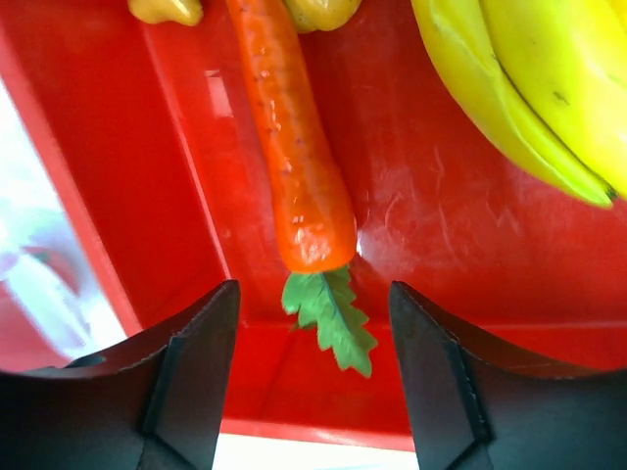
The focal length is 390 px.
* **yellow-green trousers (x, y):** no yellow-green trousers in view
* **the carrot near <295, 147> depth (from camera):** 17.4 centimetres
